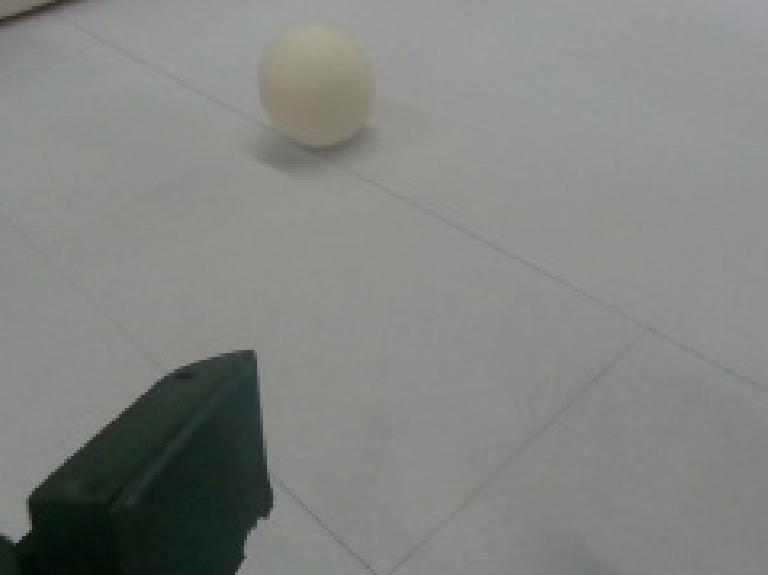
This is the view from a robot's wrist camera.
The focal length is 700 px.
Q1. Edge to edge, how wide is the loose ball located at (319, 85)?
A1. Roughly 3.8 cm.

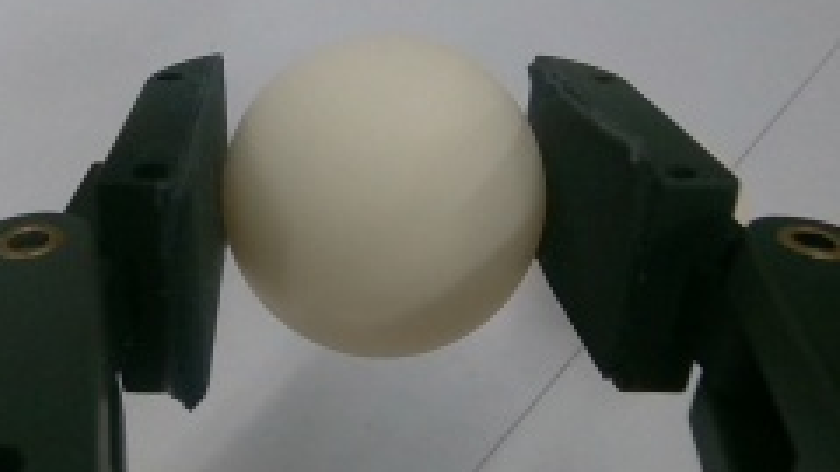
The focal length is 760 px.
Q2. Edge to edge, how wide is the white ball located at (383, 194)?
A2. Roughly 4.4 cm.

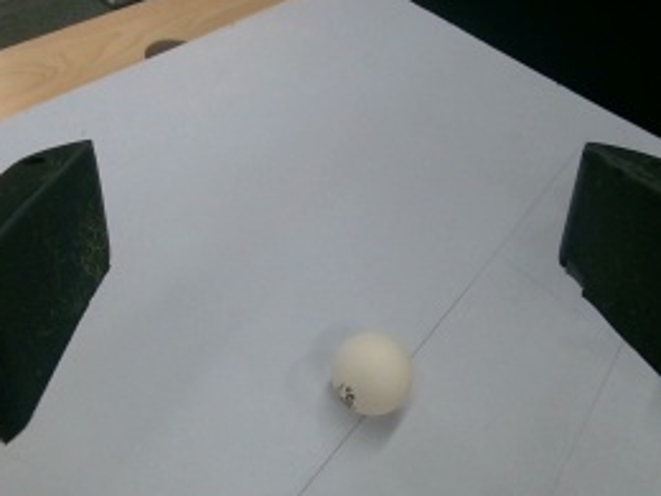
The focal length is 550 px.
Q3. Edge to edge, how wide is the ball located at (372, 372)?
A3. Roughly 3.9 cm.

